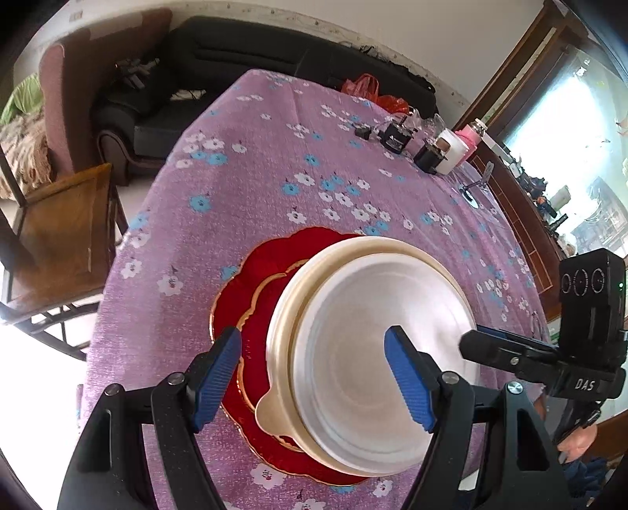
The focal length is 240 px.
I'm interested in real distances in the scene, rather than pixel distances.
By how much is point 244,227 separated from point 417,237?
0.25 metres

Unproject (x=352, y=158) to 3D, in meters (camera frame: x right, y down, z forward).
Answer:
(0.067, -0.183, 0.384)

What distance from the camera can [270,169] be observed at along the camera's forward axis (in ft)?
0.94

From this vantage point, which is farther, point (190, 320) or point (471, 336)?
point (190, 320)

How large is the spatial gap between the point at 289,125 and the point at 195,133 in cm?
17.0

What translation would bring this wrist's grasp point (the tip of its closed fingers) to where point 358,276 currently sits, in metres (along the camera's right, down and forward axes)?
(0.026, -0.028, 0.005)

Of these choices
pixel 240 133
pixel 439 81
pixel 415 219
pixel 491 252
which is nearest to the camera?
pixel 240 133

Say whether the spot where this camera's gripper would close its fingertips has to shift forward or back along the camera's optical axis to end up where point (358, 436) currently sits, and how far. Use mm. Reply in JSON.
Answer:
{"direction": "back", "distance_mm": 25}

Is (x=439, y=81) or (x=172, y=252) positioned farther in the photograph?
(x=439, y=81)

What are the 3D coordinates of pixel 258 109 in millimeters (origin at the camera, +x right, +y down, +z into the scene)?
(-98, -280, 362)

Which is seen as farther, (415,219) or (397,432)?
(415,219)

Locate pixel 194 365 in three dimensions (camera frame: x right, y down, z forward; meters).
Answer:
(-0.044, 0.037, 0.076)

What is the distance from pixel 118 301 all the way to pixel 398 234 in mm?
338

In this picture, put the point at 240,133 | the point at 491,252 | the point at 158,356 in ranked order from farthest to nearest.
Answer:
1. the point at 491,252
2. the point at 240,133
3. the point at 158,356

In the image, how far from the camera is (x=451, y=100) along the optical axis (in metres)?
1.39

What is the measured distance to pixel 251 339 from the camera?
15.6 centimetres

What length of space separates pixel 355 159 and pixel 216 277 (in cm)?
31.8

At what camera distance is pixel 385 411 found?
12.2 centimetres

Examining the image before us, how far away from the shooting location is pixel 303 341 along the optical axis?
4.36 inches

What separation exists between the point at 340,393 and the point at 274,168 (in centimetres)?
26.9

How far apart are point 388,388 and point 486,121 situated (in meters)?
1.91

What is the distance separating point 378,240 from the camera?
0.15 metres

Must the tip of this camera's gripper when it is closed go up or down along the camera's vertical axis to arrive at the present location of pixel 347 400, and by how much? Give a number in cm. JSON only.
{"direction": "down", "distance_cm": 4.2}

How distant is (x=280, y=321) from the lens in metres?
0.11

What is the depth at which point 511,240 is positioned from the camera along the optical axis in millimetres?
541

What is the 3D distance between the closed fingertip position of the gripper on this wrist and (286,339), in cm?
2.5

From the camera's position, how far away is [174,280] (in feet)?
0.56
